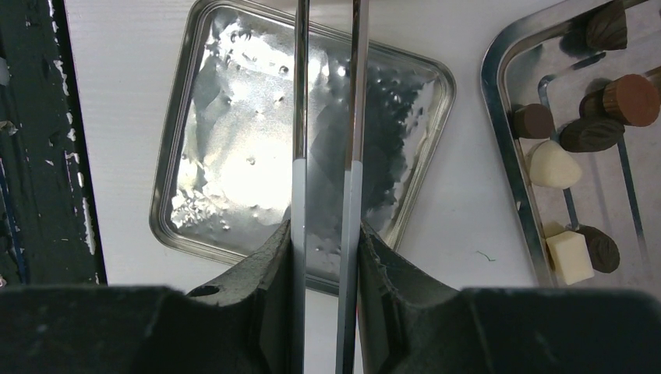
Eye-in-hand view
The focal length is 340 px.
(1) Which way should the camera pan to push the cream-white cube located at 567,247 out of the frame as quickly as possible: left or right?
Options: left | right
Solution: left
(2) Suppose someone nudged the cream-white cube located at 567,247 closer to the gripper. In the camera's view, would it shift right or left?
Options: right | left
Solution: left
